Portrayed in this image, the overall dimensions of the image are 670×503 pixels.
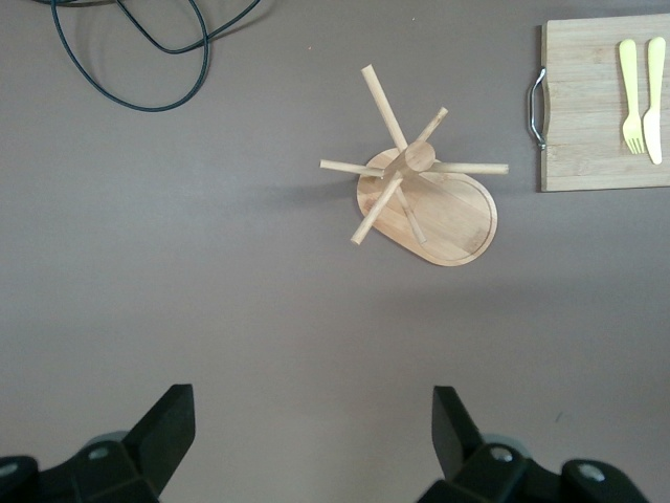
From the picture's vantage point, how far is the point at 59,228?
0.621 metres

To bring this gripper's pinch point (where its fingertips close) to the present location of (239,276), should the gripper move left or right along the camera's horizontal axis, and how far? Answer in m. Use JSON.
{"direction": "left", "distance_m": 0.143}

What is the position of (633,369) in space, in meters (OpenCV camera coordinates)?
(0.468, 0.179, 0.636)

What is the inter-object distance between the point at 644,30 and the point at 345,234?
1.663ft

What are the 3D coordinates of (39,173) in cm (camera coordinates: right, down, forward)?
(-45.5, -12.6, 61.2)

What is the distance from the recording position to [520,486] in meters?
0.096

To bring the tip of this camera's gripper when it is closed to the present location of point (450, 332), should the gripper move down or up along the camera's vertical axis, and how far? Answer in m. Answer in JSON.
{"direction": "down", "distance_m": 0.058}

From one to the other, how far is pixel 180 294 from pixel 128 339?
0.368ft

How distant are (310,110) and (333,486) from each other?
59.8 cm

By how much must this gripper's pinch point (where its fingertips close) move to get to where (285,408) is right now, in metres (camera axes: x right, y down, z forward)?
(-0.075, 0.181, 0.484)

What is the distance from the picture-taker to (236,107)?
1.969 ft

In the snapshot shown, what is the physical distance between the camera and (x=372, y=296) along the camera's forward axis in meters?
0.628

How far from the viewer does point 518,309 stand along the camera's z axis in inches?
24.73

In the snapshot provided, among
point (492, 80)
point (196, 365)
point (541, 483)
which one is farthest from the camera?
point (196, 365)

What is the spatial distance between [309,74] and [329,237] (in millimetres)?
241

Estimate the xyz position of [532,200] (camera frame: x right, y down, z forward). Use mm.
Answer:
(293, -83, 610)

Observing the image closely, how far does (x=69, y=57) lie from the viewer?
59.4cm

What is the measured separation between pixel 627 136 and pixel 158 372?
2.598ft

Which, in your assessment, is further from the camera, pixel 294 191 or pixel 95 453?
pixel 294 191

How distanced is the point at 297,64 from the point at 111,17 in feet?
0.923

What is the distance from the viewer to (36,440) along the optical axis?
65.7 centimetres

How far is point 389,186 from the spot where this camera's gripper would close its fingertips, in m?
0.248

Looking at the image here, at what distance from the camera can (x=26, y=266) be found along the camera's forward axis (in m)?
0.626

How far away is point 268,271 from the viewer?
62.5 cm

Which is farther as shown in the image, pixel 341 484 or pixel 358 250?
pixel 341 484

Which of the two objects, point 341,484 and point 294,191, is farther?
point 341,484

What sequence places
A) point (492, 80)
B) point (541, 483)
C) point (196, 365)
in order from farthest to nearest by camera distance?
1. point (196, 365)
2. point (492, 80)
3. point (541, 483)
